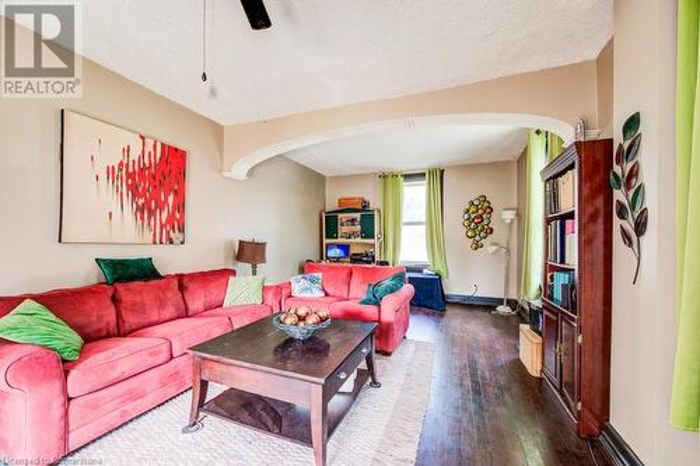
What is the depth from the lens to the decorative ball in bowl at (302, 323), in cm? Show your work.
Edges: (280, 330), (327, 311)
Real span across the view ≈ 34.4 cm
Span in pixels = √((327 − 280)² + (330 − 311)²) = 51 px
Focal length ≈ 280 px
Depth = focal length × real span / span in pixels = 280 × 34.4 / 51 = 188.9 cm
